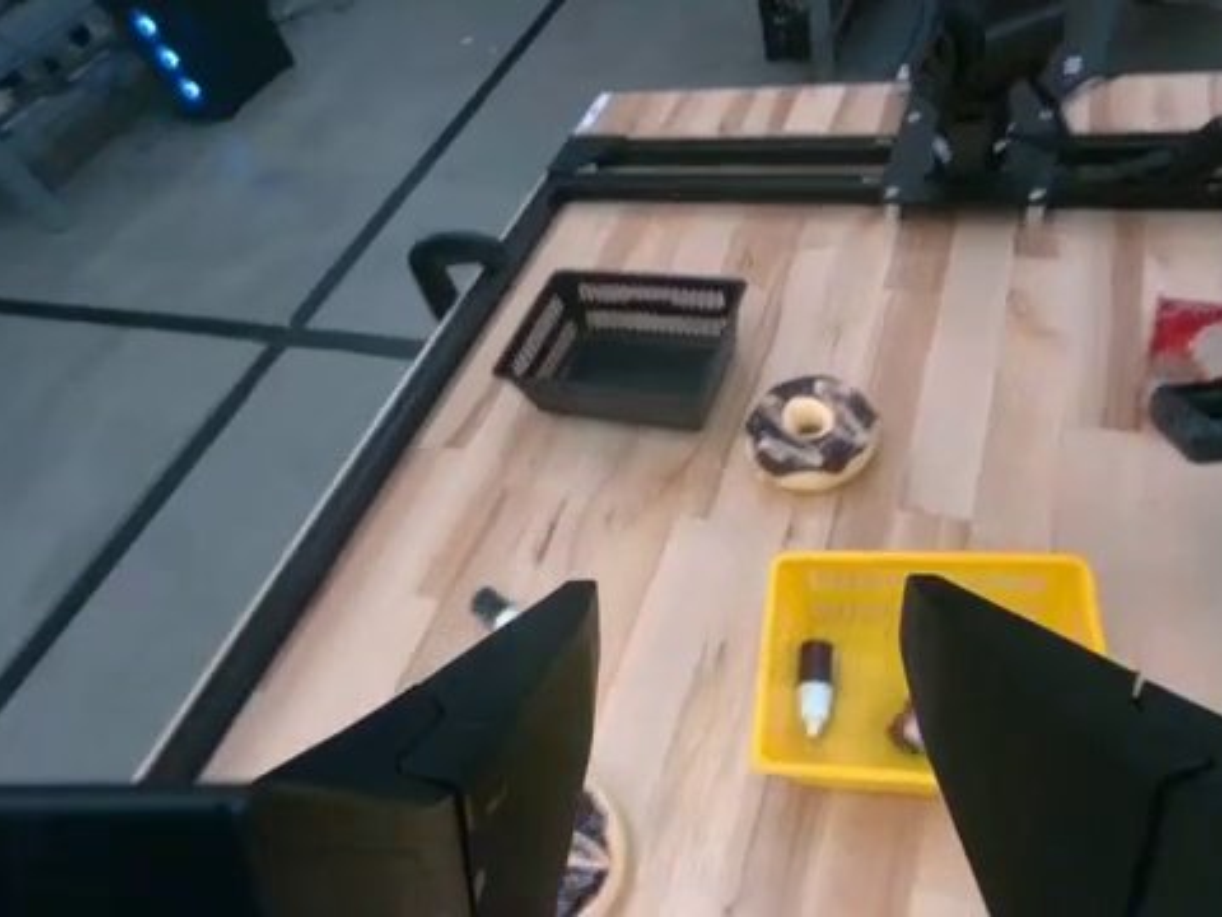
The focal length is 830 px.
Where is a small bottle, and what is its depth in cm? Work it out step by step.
Location: (813, 650)
Edges: (815, 640), (815, 737)
Size in pixels = 737 - 640 = 97 px
Actual size ≈ 4.9 cm
Depth = focal length × actual size / size in pixels = 830 × 4.9 / 97 = 41.9 cm
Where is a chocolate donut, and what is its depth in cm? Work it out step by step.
Location: (813, 421)
Edges: (747, 433), (874, 433)
Size in pixels = 874 - 747 = 127 px
Actual size ≈ 7.8 cm
Depth = focal length × actual size / size in pixels = 830 × 7.8 / 127 = 51.0 cm
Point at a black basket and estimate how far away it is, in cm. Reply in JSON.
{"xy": [619, 347], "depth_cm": 63.7}
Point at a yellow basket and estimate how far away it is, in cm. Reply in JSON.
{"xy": [836, 587], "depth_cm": 43.7}
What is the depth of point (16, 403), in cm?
241.8
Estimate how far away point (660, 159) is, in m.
0.778
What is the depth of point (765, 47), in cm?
255.6
